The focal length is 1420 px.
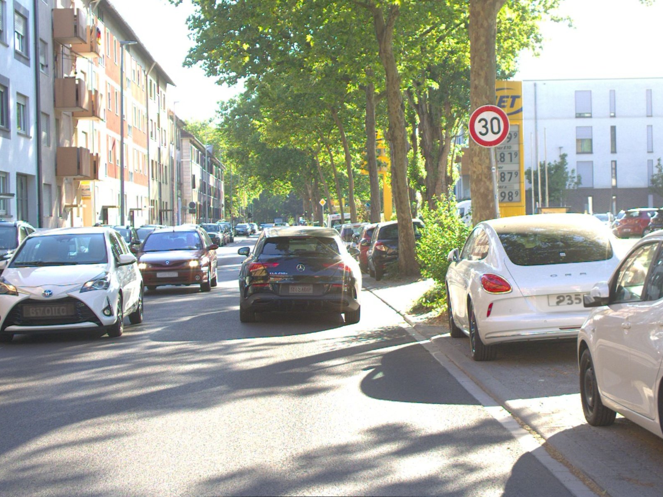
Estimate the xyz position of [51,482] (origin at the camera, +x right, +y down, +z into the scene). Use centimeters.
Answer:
(-174, 144, 879)

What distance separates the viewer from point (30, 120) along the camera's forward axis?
4814cm

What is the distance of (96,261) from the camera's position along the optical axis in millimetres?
19354

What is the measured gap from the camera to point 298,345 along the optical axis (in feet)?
59.2

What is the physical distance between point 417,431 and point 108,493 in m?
3.17

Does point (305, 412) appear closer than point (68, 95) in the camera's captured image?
Yes

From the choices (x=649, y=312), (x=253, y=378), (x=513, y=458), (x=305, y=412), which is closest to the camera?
(x=649, y=312)

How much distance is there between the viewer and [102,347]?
60.7 feet

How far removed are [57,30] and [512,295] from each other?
42288 millimetres

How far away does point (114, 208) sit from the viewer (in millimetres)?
69374

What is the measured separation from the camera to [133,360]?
16.3 m

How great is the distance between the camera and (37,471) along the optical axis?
9189 mm

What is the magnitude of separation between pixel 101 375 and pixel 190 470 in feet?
19.4

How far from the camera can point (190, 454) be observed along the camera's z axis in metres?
9.83

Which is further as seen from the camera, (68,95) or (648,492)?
(68,95)

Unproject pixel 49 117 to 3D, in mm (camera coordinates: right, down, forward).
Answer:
(-10274, -4774, 51694)

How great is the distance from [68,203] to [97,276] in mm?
37200

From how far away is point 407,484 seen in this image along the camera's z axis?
28.4 ft

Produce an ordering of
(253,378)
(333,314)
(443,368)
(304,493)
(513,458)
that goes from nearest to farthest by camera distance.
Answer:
1. (304,493)
2. (513,458)
3. (253,378)
4. (443,368)
5. (333,314)

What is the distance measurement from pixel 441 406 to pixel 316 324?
9.63 metres

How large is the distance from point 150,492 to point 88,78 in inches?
2191

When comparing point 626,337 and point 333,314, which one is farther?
point 333,314

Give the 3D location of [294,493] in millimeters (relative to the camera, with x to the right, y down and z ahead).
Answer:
(-219, 1451, 8482)
